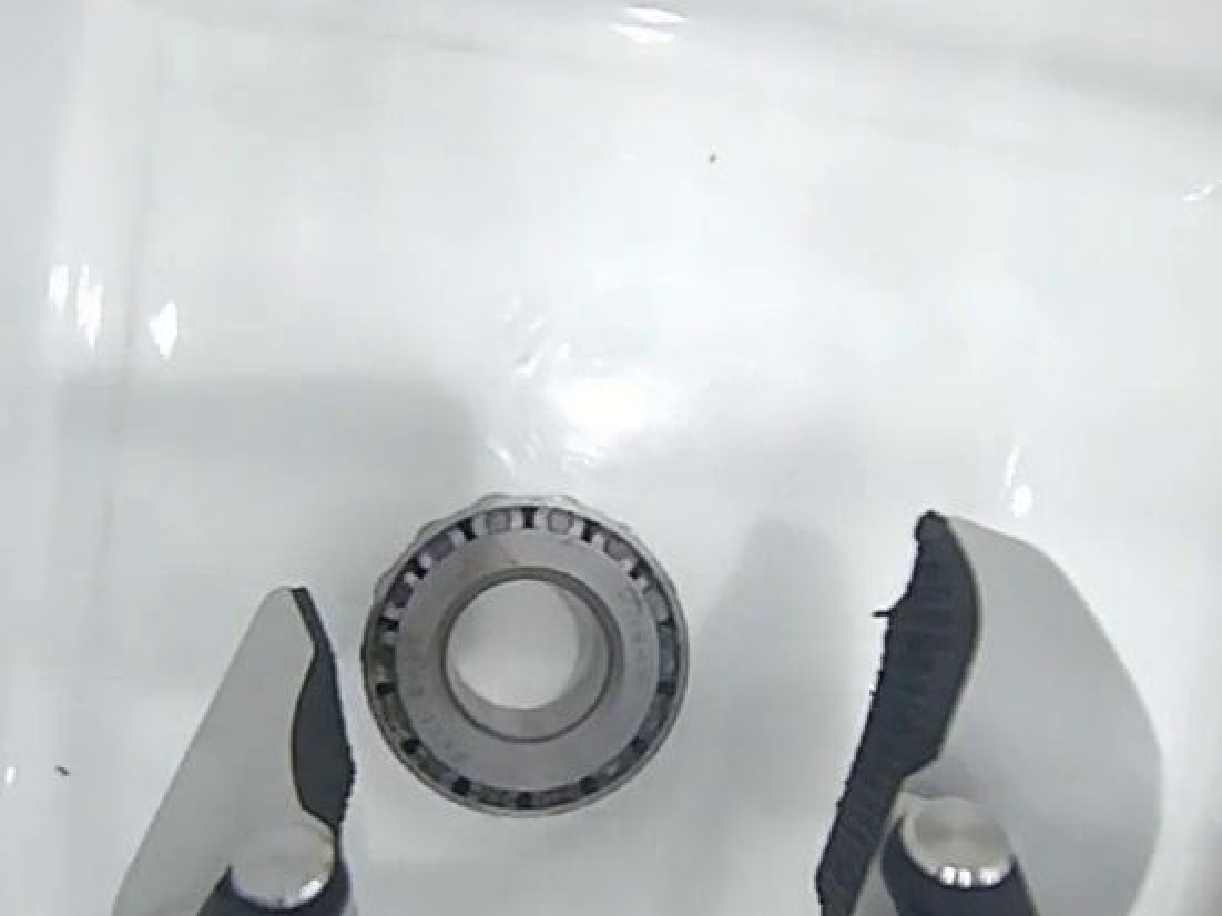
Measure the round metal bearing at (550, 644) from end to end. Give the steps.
Real span ≈ 3.7 cm
Endpoints: (381, 729), (669, 585)
Span in pixels = √((669 - 381)² + (729 - 585)²) = 322 px
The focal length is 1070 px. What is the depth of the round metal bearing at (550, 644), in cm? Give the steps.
Distance from the camera = focal length × real span / span in pixels = 1070 × 3.7 / 322 = 12.3 cm
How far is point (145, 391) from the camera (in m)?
0.130
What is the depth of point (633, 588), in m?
0.123
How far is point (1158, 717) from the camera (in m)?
0.149
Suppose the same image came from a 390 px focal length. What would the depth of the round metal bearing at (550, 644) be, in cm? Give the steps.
Distance from the camera = focal length × real span / span in pixels = 390 × 3.7 / 322 = 4.5 cm
